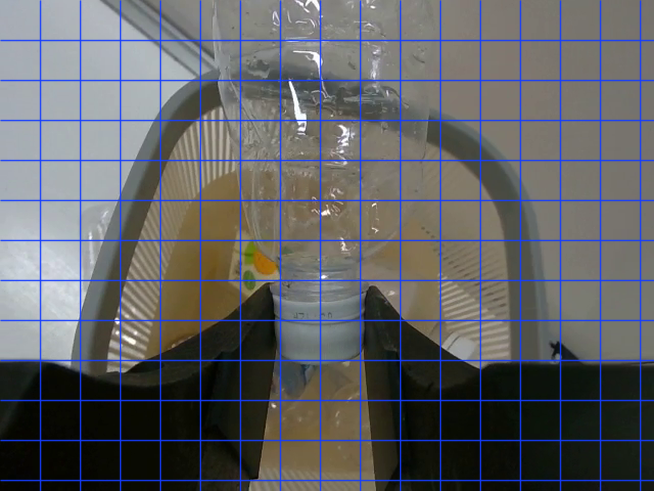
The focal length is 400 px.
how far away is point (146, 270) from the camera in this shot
8.5 inches
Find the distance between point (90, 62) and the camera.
21.6 inches
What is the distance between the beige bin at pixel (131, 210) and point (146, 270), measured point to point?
1.4 inches
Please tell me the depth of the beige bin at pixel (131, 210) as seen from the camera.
7.8 inches
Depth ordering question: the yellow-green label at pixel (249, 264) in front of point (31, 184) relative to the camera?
yes
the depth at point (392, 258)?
14.3 inches
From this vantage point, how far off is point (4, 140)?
18.8 inches
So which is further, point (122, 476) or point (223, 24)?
point (223, 24)
